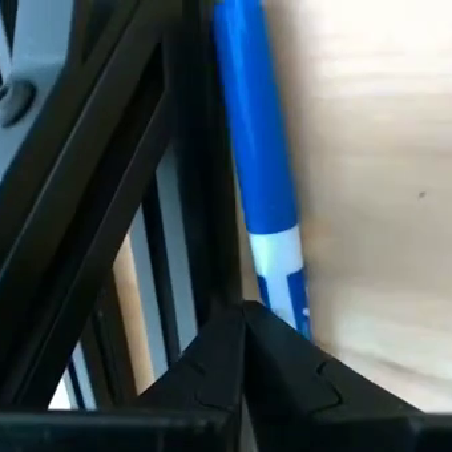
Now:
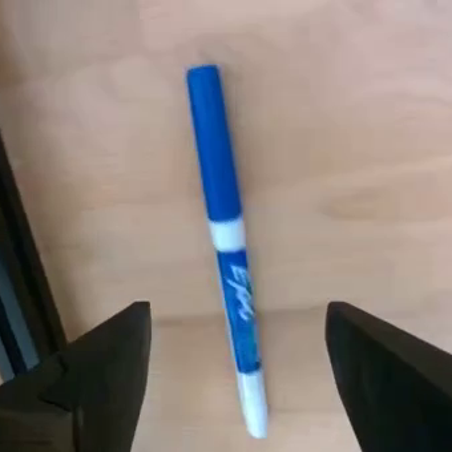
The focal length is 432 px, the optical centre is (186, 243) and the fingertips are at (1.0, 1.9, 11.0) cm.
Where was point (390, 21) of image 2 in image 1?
out of view
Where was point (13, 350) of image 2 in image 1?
[170, 322]
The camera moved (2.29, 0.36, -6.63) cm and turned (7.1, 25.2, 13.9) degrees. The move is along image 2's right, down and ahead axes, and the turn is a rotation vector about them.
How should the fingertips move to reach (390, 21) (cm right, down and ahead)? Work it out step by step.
In image 1: out of view, so can't triangulate
Depth by eye ≈ 11.7 cm
Right of the camera = (x − centre x) × depth ÷ focal length = (390 − 186) × 11.7 ÷ 432 = 5.5 cm
Down from the camera = (y − centre y) × depth ÷ focal length = (21 − 243) × 11.7 ÷ 432 = -6.0 cm
Offset = (right, down, depth) − fingertips = (5.5, -6.0, 11.7) − (1.0, 1.9, 11.0) = (4.5, -7.9, 0.7) cm
Between the fingers? no
